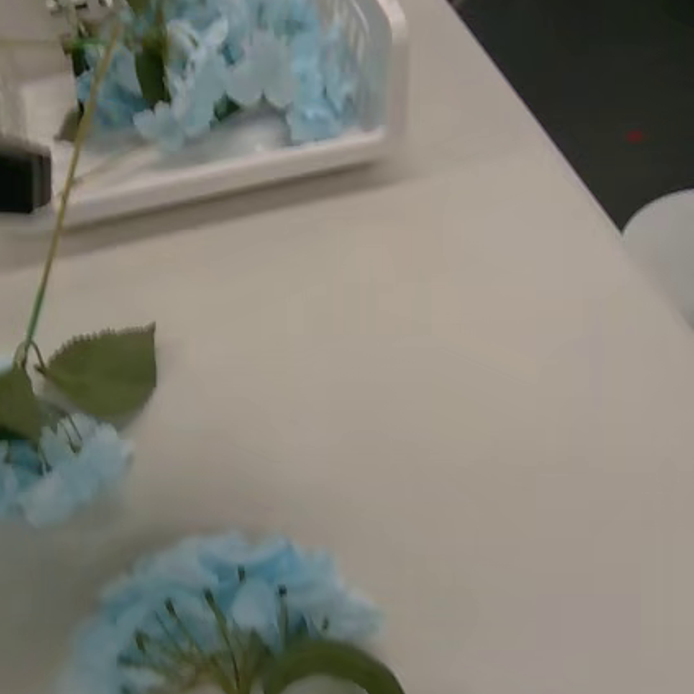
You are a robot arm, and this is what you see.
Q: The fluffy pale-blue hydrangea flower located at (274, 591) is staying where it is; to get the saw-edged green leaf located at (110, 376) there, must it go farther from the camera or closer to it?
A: Closer.
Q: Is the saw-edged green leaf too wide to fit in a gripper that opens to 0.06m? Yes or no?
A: Yes.
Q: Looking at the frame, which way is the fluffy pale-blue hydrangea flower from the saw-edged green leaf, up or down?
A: Down.
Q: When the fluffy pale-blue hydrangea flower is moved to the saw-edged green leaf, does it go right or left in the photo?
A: Left.
